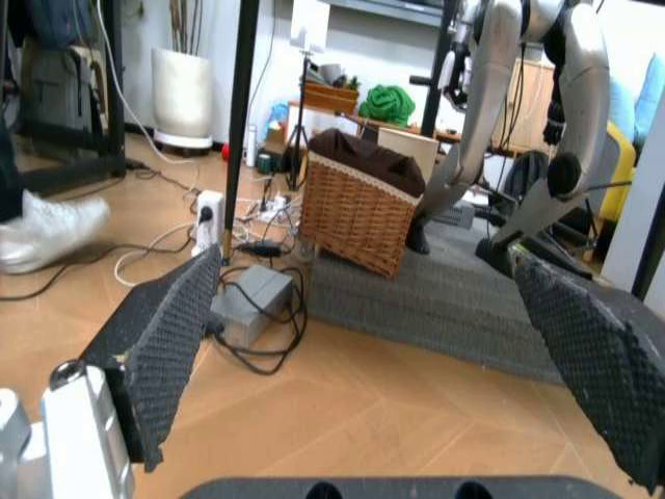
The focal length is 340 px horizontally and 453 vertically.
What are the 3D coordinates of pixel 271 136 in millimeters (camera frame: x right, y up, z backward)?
(-393, 574, -2279)

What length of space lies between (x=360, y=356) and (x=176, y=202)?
1.068 meters

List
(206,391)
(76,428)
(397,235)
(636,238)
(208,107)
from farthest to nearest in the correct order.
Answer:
(208,107) → (636,238) → (397,235) → (206,391) → (76,428)

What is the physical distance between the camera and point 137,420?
2.87 inches

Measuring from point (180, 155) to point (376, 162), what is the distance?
1.586m

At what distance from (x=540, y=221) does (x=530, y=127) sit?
136.9 centimetres

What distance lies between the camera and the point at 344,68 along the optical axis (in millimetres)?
2398

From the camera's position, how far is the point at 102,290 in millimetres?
855

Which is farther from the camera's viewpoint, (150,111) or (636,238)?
(150,111)

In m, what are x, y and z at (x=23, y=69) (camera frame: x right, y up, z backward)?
(-1.469, 0.647, -1.602)

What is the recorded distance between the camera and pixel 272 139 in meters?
2.281

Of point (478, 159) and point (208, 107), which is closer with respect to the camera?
point (478, 159)

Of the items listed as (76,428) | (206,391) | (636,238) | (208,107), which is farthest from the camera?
(208,107)

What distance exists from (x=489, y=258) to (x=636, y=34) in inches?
77.15

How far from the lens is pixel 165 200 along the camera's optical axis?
147.9cm

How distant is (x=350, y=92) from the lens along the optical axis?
2133 mm

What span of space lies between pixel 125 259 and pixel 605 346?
44.87 inches

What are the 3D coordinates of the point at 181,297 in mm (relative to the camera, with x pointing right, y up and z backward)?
(-41, -10, -93)

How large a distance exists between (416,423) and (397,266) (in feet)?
1.098

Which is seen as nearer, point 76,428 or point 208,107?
point 76,428

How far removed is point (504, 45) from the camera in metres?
0.861

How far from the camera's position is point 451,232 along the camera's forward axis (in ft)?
4.622

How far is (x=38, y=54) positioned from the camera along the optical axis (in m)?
1.595
